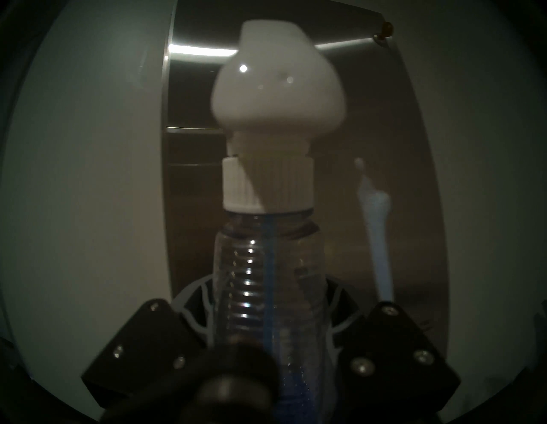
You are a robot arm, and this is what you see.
Q1. From the camera, how far is the upright bottle at (266,266), in centimetres?
A1. 7.6 cm

Q2. Estimate the camera's range to the spot at (411,94). Use centimetres.
A2. 23.1 cm

Q3. depth from camera for the spot at (147,256)
Use centimetres.
A3. 21.7 cm

Q4. Depth to the spot at (428,315), please. Use centimetres.
A4. 20.6 cm

